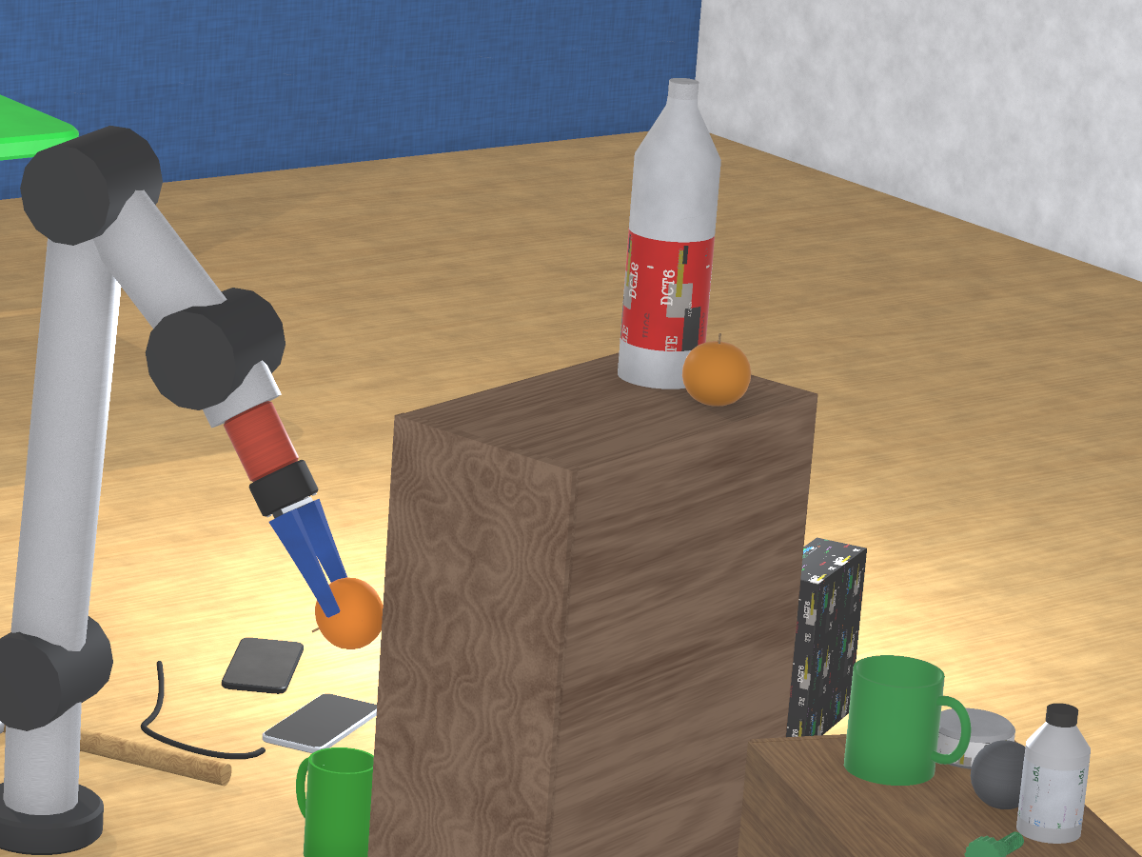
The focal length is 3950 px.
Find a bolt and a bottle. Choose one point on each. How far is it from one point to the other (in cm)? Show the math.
Bolt: at (994, 846), depth ~ 364.4 cm
Bottle: at (1054, 779), depth ~ 373.1 cm
Difference across the image ~ 8.5 cm
Depth difference = 373.1 - 364.4 = 8.7 cm
Total distance = sqrt(difference across the image**2 + depth difference**2) = sqrt(8.5**2 + 8.7**2) = 12.2 cm
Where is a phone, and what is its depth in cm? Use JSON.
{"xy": [321, 723], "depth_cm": 450.7}
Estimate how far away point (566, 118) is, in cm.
743.1
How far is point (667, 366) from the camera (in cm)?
402.6
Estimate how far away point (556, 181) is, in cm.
712.2
